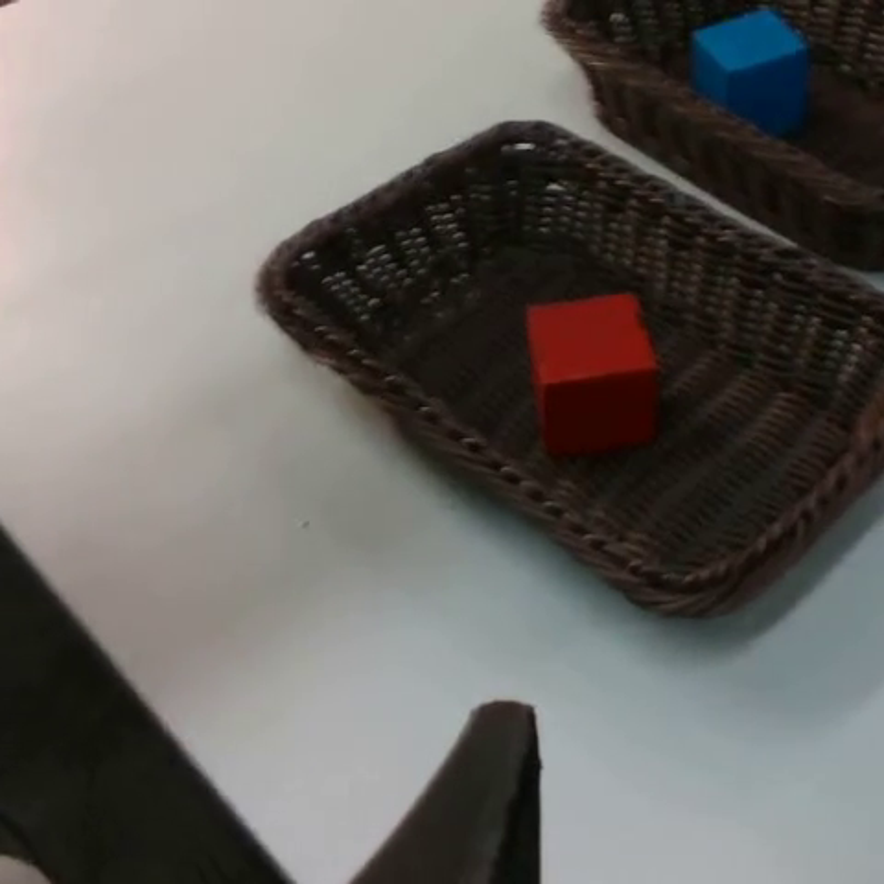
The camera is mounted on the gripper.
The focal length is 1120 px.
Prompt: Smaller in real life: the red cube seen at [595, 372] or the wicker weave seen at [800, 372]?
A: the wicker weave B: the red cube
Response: B

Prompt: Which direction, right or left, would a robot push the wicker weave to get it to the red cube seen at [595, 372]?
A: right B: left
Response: B

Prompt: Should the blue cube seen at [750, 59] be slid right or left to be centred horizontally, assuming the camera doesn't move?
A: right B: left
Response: B

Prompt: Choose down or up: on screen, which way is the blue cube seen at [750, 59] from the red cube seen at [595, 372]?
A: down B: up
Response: B

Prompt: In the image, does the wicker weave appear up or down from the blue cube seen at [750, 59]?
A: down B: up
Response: A

